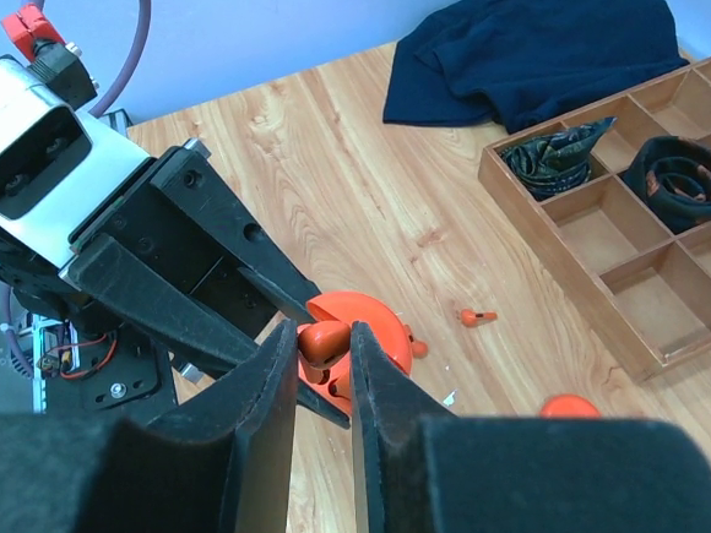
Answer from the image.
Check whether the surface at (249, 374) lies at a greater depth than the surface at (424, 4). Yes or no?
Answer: No.
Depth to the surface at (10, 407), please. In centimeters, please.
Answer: 43.2
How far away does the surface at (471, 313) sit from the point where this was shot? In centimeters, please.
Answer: 44.0
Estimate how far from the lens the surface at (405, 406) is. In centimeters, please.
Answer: 8.3
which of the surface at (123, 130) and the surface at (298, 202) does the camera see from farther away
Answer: surface at (123, 130)
